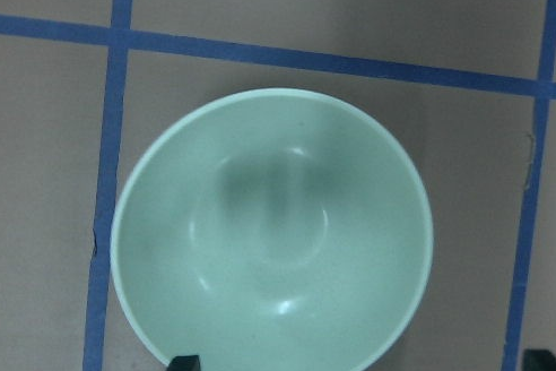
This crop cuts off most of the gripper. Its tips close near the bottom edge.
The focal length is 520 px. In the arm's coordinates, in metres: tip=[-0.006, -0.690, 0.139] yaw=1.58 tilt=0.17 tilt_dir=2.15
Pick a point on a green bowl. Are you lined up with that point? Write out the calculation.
Green bowl: pixel (272, 236)
Where the gripper would land: (307, 274)
Offset right in the image ≈ -0.019 m
Offset up in the image ≈ 0.022 m
Image right, in the arm's axes = (cos(yaw), sin(yaw)) = (cos(1.58), sin(1.58)) = (-0.009, 1.000)
Image up, in the arm's axes = (-sin(yaw), cos(yaw)) = (-1.000, -0.009)
Move = offset right × image right + offset up × image up = -0.019 × (-0.009, 1.000) + 0.022 × (-1.000, -0.009) = (-0.022, -0.019) m
Target = tip + move = (-0.006, -0.690) + (-0.022, -0.019) = (-0.028, -0.709) m
Length of the move = √((-0.022)² + (-0.019)²) = 0.029 m
Lined up (within 0.02 m)? 0.029 ≥ 0.02, so no
